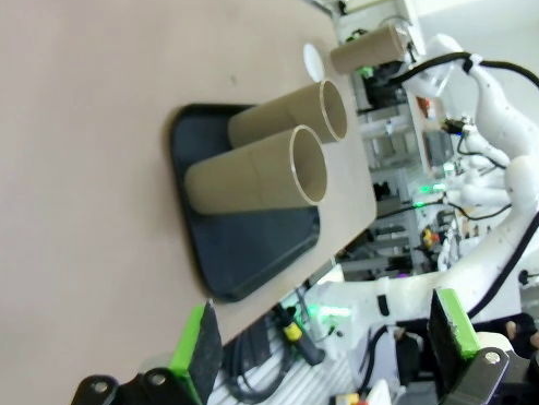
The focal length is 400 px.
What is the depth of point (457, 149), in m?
2.31
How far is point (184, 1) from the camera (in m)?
0.54
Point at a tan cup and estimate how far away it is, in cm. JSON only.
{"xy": [277, 171], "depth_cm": 39.1}
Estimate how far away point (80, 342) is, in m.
0.30
